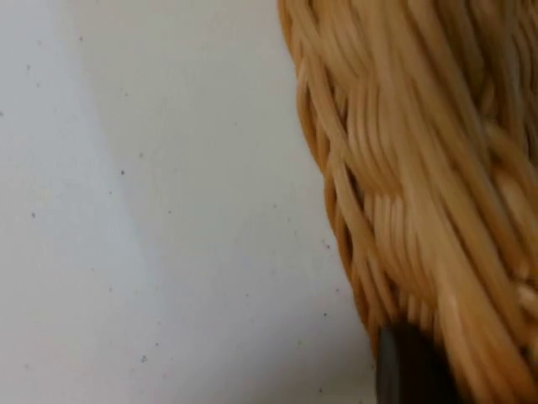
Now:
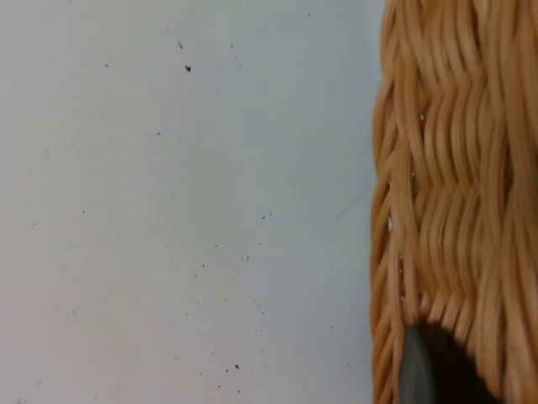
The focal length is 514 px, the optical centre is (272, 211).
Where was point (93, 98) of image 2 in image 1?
out of view
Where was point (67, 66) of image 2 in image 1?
out of view
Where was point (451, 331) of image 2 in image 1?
on the gripper
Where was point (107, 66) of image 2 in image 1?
out of view
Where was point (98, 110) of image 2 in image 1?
out of view
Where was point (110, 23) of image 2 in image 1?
out of view
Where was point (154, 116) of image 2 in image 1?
out of view
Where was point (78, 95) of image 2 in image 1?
out of view
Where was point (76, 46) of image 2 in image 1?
out of view
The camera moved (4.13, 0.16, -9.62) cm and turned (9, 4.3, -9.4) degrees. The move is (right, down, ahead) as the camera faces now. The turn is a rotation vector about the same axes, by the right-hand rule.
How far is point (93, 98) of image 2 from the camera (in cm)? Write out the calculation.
Same point in image 1: out of view, so can't triangulate
Depth ≈ 21.1 cm
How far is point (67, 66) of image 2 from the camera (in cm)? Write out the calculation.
Same point in image 1: out of view, so can't triangulate
Depth ≈ 20.6 cm
